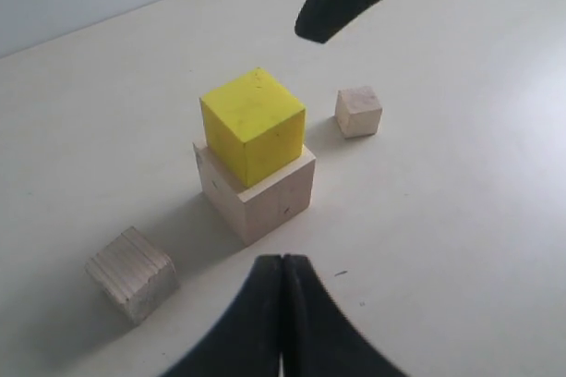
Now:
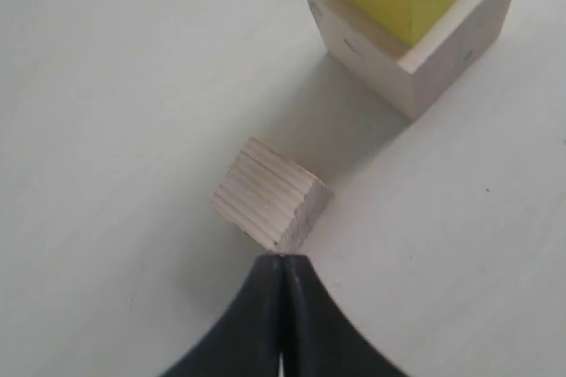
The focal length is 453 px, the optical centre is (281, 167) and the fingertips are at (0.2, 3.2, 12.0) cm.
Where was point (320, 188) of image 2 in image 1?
[172, 272]
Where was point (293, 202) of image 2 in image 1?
[149, 273]
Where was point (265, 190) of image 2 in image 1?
[130, 261]
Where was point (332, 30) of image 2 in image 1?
[206, 174]
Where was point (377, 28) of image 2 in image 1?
[230, 174]
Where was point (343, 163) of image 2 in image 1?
[193, 265]
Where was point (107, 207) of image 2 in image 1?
out of view
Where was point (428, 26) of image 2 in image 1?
[258, 178]
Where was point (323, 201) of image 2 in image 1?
[170, 289]
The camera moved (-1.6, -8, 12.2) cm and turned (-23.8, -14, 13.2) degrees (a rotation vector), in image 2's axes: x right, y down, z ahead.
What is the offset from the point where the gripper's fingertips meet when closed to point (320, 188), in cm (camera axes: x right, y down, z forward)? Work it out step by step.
In image 1: (172, 272)
Lens distortion: small
Corrected for the turn = (172, 272) rotated by (23.8, 14, -13.2) degrees = (290, 90)
Disparity in y = 90 - 188 = -98 px
Pixels from centre = 90 - 167 = -77 px
Depth = (focal length × move down - pixels from centre × move ahead) / disparity = (453 × (-8) - (-77) × 12.2) / (-98) = (-3624 - (-939.4)) / (-98) = -2684.6 / (-98) = 27.4 cm
Right of the camera = (x - centre x) × depth / focal length = (320 - 281) × 27.4 / 453 = 2.4 cm
Down from the camera = (y - centre y) × depth / focal length = (188 - 167) × 27.4 / 453 = 1.3 cm
From the fingertips = (right, down, depth) - fingertips = (2.4, 1.3, 27.4) - (0.2, 3.2, 12.0) = (2.2, -1.9, 15.4) cm
Would the fingertips close on that exact spot? no
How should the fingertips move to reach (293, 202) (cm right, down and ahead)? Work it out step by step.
In image 1: (149, 273)
Lens distortion: small
Corrected for the turn = (149, 273) rotated by (23.8, 14, -13.2) degrees = (270, 96)
Disparity in y = 96 - 202 = -106 px
Pixels from centre = 96 - 167 = -71 px
Depth = (focal length × move down - pixels from centre × move ahead) / disparity = (453 × (-8) - (-71) × 12.2) / (-106) = (-3624 - (-866.2)) / (-106) = -2757.8 / (-106) = 26.0 cm
Right of the camera = (x - centre x) × depth / focal length = (293 - 281) × 26.0 / 453 = 0.7 cm
Down from the camera = (y - centre y) × depth / focal length = (202 - 167) × 26.0 / 453 = 2.0 cm
From the fingertips = (right, down, depth) - fingertips = (0.7, 2.0, 26.0) - (0.2, 3.2, 12.0) = (0.5, -1.2, 14.0) cm
Would the fingertips close on that exact spot? no
